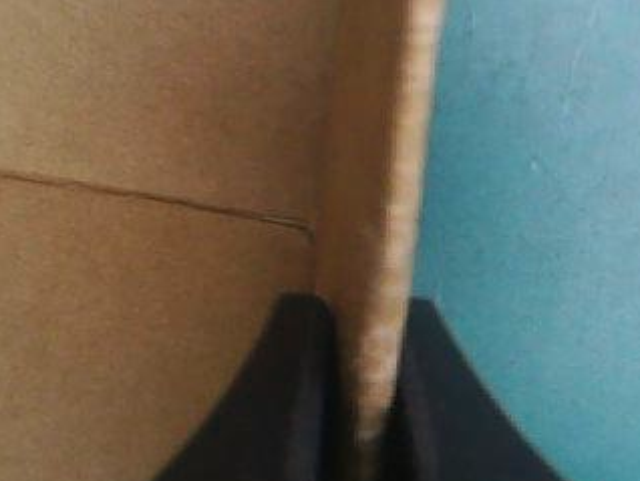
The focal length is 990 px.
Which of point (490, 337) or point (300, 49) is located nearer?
point (300, 49)

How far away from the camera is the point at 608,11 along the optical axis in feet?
0.774

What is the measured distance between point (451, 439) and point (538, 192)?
0.164m

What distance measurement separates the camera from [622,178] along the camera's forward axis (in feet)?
0.798

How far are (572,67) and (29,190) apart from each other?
0.433ft

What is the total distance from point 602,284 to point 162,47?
122mm

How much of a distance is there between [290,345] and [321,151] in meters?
0.114

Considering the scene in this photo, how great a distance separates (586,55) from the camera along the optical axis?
0.238m

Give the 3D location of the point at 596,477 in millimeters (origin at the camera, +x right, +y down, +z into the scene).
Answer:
(69, 59, 258)

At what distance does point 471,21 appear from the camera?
0.239 meters

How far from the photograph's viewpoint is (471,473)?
84 mm

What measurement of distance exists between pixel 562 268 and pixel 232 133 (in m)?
0.090

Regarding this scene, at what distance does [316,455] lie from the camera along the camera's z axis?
9.0 centimetres

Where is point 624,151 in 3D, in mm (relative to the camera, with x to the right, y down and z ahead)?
(75, -22, 242)

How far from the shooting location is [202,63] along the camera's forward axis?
210 mm

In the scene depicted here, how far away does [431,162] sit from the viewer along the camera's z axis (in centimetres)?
24.6

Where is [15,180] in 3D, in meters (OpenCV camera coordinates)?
(-0.070, -0.014, 0.231)

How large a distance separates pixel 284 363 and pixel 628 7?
0.169 m

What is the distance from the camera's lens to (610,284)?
0.248m

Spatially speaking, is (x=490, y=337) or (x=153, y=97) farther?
(x=490, y=337)
